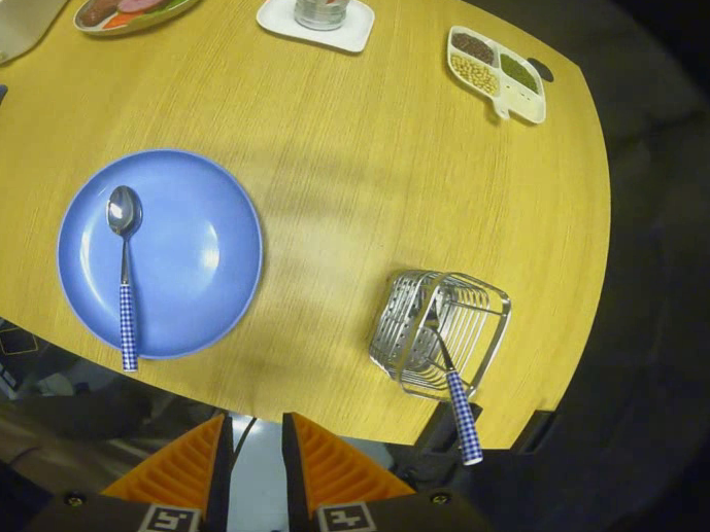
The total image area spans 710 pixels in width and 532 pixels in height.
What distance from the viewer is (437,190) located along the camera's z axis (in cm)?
35.0

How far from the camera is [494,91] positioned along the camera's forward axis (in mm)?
370

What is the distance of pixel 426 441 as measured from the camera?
34.9cm

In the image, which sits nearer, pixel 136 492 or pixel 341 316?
pixel 136 492

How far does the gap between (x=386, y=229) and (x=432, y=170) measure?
9.6 centimetres

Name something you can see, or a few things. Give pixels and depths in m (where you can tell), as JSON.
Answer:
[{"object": "blue plate", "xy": [202, 243], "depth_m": 0.292}, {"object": "wire holder", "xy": [471, 299]}]

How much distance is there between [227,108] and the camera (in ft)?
1.003

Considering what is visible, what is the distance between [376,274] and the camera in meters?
0.335

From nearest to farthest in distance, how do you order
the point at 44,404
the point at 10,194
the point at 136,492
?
the point at 136,492, the point at 10,194, the point at 44,404

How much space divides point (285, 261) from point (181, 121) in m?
0.207

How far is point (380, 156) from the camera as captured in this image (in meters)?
0.338

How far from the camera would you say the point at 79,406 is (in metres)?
0.351

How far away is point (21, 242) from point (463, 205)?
509 mm

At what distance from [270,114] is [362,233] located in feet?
0.562

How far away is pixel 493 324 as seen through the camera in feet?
1.198

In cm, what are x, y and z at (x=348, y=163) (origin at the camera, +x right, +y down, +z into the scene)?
(-0.1, -11.9, 33.1)

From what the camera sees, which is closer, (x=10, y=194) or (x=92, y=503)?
(x=92, y=503)

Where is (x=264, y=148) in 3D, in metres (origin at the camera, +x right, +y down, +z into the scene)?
(-0.084, -0.137, 0.313)
